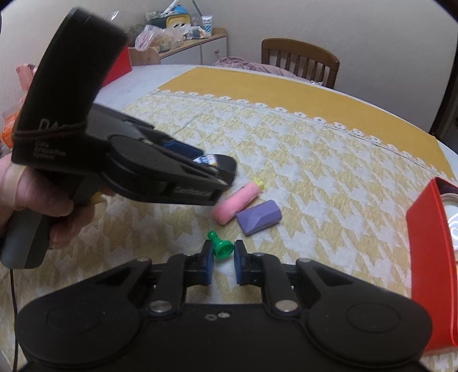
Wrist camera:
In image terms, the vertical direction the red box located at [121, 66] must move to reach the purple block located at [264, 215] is down.
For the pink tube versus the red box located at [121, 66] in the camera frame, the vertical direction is down.
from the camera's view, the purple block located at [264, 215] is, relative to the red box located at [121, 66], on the right.
